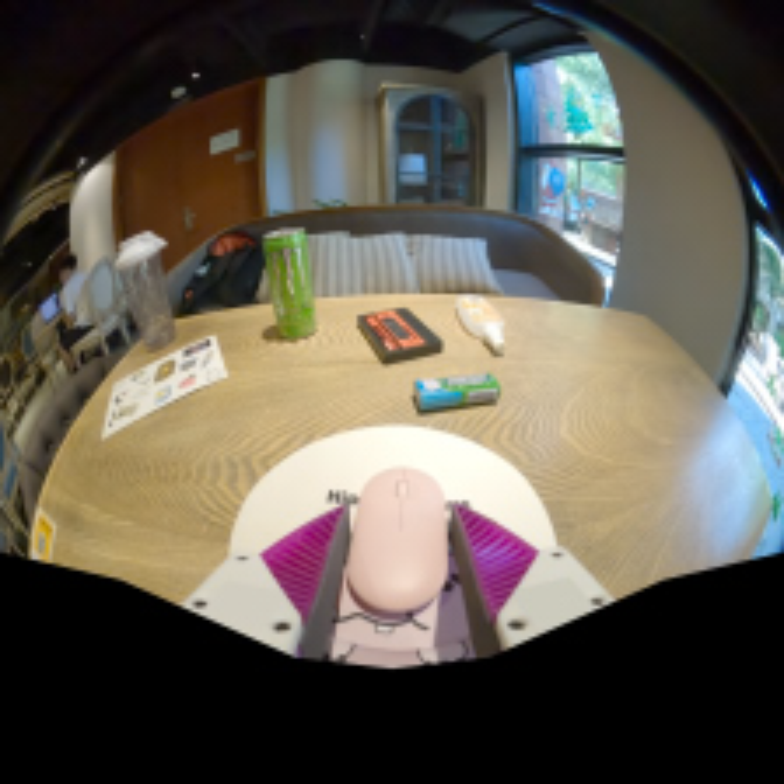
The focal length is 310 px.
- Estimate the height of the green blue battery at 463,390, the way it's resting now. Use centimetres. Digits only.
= 2.2
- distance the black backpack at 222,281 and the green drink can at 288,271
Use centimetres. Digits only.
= 93.1
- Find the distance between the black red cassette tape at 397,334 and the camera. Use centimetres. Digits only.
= 38.5
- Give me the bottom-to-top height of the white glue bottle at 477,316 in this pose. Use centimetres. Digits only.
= 2.2
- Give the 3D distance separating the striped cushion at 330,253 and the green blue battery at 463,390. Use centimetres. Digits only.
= 103.1
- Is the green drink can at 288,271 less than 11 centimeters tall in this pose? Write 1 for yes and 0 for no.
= 0
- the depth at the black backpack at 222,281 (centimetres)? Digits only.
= 104.0
